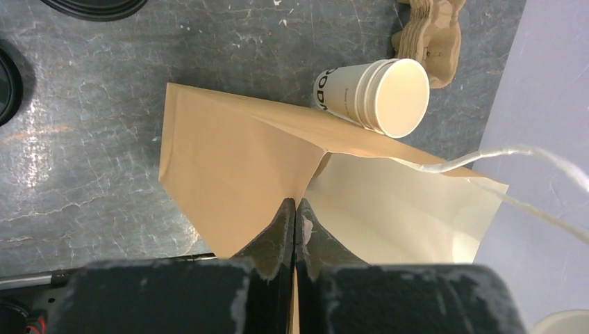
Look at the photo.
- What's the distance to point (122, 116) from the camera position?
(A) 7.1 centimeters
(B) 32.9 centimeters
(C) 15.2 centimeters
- B
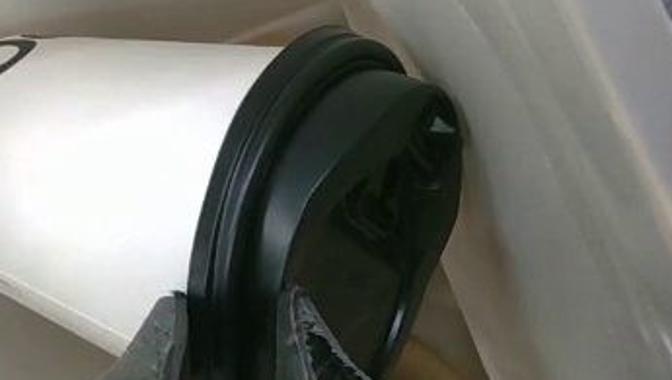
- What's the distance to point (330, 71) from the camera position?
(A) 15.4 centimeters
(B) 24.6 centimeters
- A
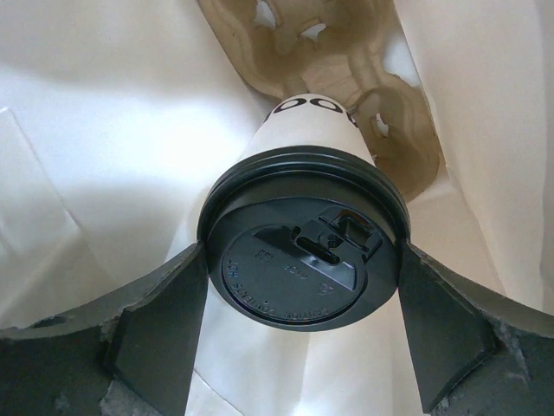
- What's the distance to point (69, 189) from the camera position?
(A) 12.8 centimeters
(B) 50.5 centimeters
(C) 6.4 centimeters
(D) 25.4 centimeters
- D
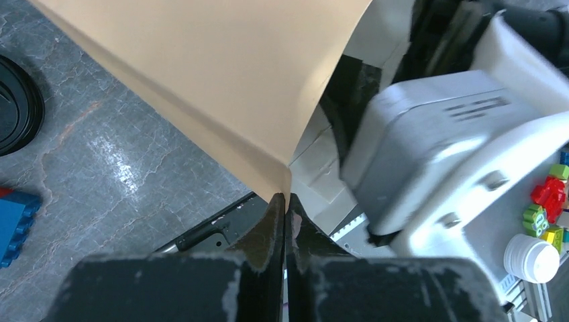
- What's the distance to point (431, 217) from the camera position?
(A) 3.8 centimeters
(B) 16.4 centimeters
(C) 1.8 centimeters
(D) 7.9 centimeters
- D
